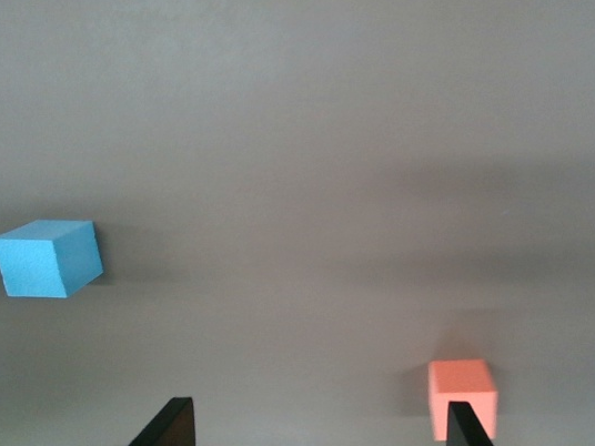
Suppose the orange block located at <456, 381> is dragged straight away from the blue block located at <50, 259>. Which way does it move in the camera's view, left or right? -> right
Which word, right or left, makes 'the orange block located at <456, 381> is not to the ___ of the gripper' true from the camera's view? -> left
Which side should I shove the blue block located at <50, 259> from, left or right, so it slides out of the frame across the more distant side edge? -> left
